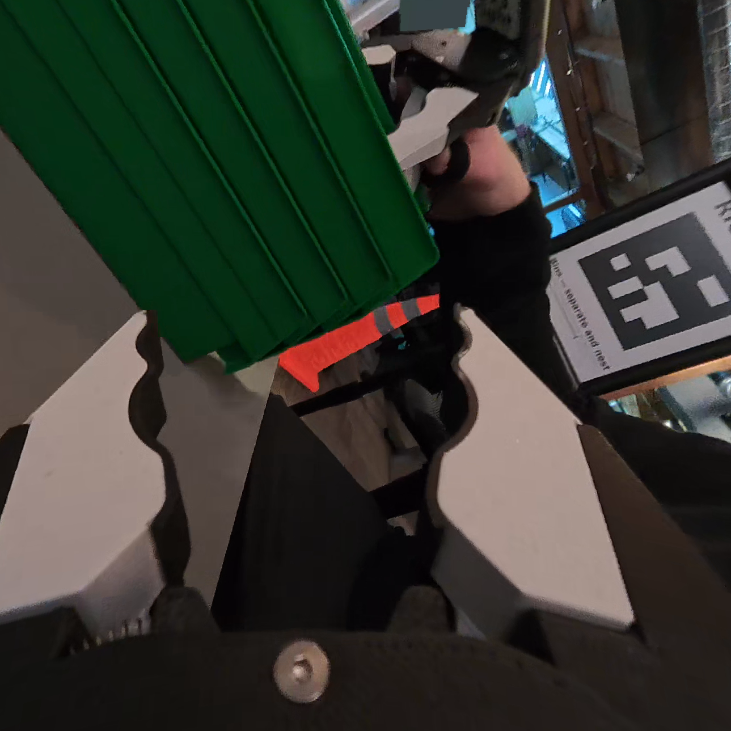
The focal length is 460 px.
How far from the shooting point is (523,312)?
0.433 meters

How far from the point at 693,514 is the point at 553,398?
0.393m

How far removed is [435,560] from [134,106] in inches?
9.69

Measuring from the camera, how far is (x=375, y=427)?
2.761 m

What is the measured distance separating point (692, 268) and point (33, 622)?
818 mm

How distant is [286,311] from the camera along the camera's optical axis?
0.269 meters

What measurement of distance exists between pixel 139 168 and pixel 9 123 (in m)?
0.075

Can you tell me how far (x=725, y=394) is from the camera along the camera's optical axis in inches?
216.90

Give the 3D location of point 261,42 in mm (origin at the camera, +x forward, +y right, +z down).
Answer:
(197, -48, -146)

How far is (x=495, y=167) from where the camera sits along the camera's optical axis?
0.343 metres

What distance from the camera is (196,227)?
0.801 ft

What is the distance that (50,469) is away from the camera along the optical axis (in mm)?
71

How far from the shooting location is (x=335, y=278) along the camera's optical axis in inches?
9.97

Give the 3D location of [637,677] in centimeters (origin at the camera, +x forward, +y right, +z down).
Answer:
(5.8, 3.0, 3.5)

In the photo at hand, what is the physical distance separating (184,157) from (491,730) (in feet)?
0.826

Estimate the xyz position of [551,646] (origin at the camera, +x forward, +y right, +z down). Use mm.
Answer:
(59, 22, 33)

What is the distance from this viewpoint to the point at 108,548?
6.2 centimetres
